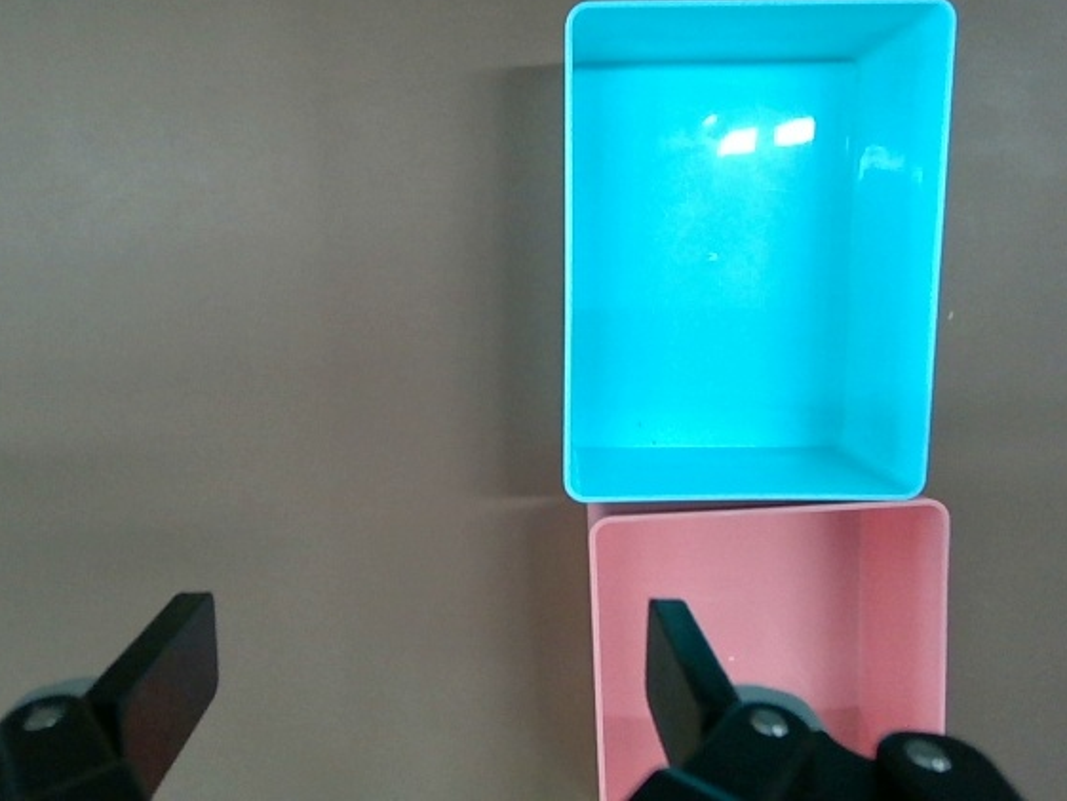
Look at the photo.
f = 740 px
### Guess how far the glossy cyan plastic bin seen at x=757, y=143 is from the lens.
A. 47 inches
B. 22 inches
B

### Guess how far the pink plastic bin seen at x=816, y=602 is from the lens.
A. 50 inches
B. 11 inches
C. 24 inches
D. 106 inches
C

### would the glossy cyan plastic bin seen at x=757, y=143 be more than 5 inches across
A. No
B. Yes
B

